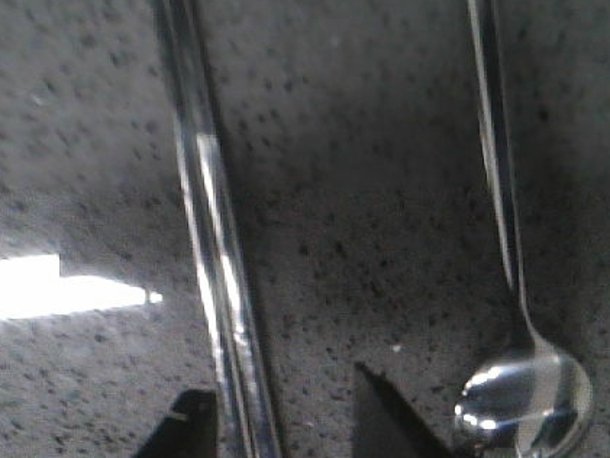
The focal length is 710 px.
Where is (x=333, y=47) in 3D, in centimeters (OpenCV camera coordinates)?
(0.7, -4.3, 17.1)

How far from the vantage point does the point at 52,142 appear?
0.549 feet

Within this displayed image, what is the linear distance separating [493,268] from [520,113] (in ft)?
0.128

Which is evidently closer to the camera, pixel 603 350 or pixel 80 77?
pixel 80 77

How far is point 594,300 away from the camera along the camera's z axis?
0.188m

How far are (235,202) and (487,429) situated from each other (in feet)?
0.295

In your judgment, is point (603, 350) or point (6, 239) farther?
point (603, 350)

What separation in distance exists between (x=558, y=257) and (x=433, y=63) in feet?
0.193

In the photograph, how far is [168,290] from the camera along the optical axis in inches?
6.94

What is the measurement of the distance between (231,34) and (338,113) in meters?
0.031

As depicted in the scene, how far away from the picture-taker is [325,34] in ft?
0.557

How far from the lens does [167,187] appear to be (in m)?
0.172

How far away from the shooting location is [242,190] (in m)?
0.174

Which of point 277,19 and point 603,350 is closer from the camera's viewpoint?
point 277,19

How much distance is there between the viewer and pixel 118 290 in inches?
6.89

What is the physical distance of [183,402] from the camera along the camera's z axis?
0.105 metres

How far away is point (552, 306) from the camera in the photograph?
18.8 centimetres

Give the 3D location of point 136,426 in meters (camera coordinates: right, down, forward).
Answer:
(-0.043, 0.051, 0.182)

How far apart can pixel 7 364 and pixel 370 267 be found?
0.308 feet

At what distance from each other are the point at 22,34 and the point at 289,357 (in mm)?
100

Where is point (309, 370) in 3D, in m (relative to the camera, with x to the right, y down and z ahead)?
(0.001, 0.036, 0.184)
